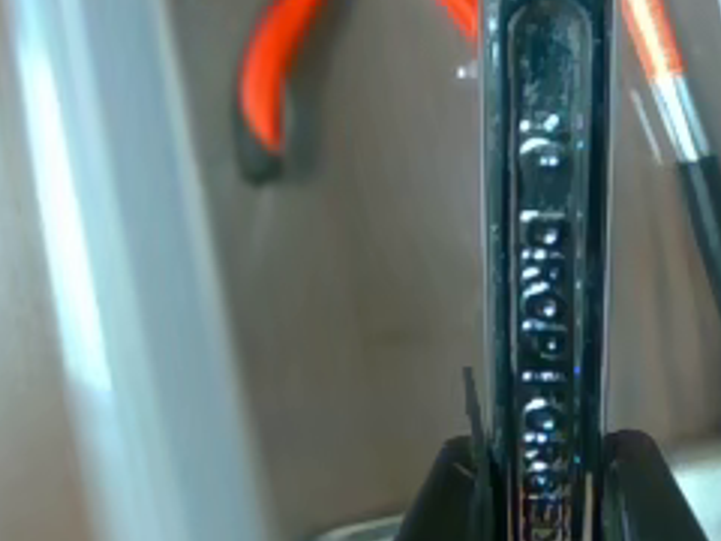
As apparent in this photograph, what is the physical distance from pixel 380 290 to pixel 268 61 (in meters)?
0.069

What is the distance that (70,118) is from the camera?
268 mm

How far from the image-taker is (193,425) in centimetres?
27.4

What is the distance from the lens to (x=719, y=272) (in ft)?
0.909

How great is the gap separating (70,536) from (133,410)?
1.37 inches

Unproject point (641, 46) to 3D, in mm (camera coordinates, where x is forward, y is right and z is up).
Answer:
(273, 82, 65)

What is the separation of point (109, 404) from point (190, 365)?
0.87 inches

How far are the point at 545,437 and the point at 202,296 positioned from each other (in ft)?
0.668

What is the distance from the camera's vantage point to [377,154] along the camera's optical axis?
27.2 cm

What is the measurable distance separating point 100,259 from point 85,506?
63 mm

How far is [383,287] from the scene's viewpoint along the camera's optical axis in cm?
27.4

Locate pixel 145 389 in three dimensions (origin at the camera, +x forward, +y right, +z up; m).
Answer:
(0.273, -0.054, -0.030)

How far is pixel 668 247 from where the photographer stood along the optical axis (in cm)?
27.8

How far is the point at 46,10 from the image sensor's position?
0.266 meters

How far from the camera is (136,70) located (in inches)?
10.54

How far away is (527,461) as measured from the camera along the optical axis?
0.077m

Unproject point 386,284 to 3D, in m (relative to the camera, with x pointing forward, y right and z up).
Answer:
(0.274, 0.008, -0.003)

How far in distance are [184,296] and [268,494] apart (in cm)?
5.7
